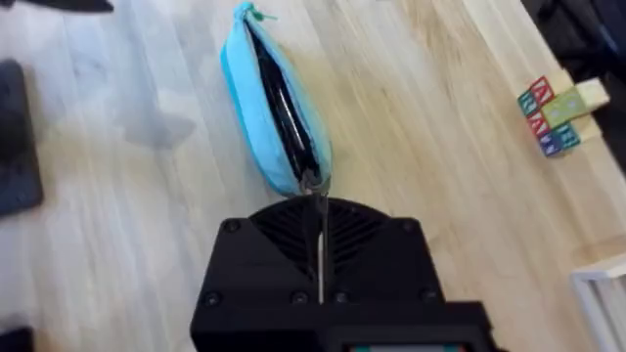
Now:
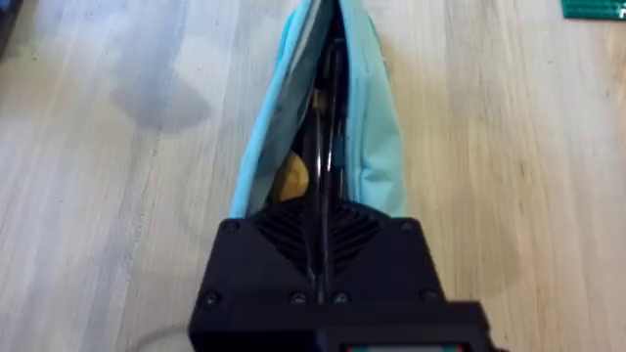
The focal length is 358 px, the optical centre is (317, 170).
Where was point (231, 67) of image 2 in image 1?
[196, 94]
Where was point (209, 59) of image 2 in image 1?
[180, 94]
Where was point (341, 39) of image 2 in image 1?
[264, 56]
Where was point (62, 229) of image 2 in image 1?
[139, 227]
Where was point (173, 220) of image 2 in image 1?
[205, 194]
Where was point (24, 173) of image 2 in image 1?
[96, 206]
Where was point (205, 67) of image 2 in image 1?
[180, 100]
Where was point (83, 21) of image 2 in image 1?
[80, 99]
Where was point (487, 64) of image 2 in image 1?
[345, 40]
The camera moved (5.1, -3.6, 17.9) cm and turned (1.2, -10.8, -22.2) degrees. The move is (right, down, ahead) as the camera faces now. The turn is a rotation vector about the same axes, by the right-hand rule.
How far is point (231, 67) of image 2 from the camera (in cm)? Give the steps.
In image 1: (196, 94)
Lens distortion: small
Corrected for the turn = (196, 94) rotated by (-1.2, 10.8, 22.2) degrees = (300, 78)
Shift in x = 300 - 231 = 69 px
Pixels from centre = 300 - 317 = -17 px
Depth = (focal length * move right - pixels from centre * move ahead) / shift = (358 * 5.1 - (-17) * 17.9) / 69 = (1825.8 - (-304.3)) / 69 = 2130.1 / 69 = 30.9 cm
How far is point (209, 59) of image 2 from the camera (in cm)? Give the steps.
In image 1: (180, 94)
Lens distortion: small
Corrected for the turn = (180, 94) rotated by (-1.2, 10.8, 22.2) degrees = (287, 73)
Shift in x = 287 - 209 = 78 px
Pixels from centre = 287 - 317 = -30 px
Depth = (focal length * move right - pixels from centre * move ahead) / shift = (358 * 5.1 - (-30) * 17.9) / 78 = (1825.8 - (-537)) / 78 = 2362.8 / 78 = 30.3 cm
